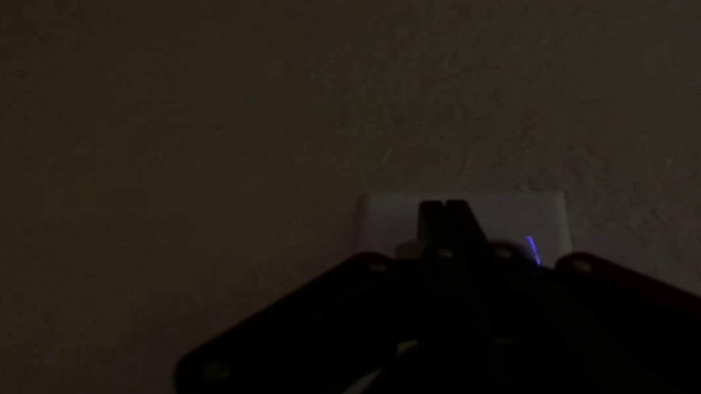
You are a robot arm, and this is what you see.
Question: Taking pixel (228, 300) as the reference, how far behind it is pixel (12, 55) in depth, in millimeters?
Answer: 132

Question: Taking pixel (540, 206) as the reference, how far behind it is pixel (40, 298) in depth, in millimeters?
Answer: 28

Question: Which is farther from the spot the photo was taken from, pixel (29, 67) or pixel (506, 182)?
Answer: pixel (29, 67)

Question: Between pixel (40, 298) and pixel (57, 47), what's the distance, in millimeters?
Answer: 189

